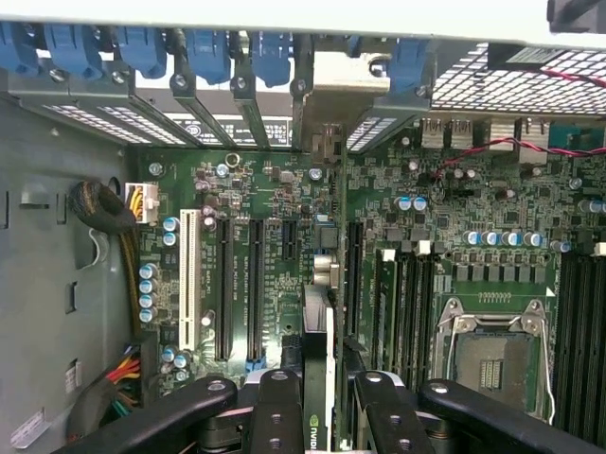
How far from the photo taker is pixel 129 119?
160 mm

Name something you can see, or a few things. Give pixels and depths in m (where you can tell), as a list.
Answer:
- gpu (319, 364)
- empty silver processor socket (491, 355): 0.245 m
- green motherboard (284, 184): 0.236 m

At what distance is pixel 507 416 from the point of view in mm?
86

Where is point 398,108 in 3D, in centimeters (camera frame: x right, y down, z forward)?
(3.3, -4.3, 12.9)

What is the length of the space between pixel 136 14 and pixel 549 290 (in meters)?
0.27

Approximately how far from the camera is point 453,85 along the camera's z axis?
16.1cm

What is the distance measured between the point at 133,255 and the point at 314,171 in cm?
12.4

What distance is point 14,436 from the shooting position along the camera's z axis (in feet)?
0.47

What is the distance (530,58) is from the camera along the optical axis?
0.332 feet

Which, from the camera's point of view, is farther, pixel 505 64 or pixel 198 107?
pixel 198 107

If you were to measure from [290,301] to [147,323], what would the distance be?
0.09 m

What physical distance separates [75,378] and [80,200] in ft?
0.29

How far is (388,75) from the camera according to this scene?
11.6cm

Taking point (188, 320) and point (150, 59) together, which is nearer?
point (150, 59)

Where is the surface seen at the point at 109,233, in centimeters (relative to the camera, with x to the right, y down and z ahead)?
(-9.4, 0.1, 18.0)

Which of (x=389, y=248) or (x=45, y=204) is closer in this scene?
(x=45, y=204)

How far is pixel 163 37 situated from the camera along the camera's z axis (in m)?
0.12

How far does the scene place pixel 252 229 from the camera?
233 millimetres
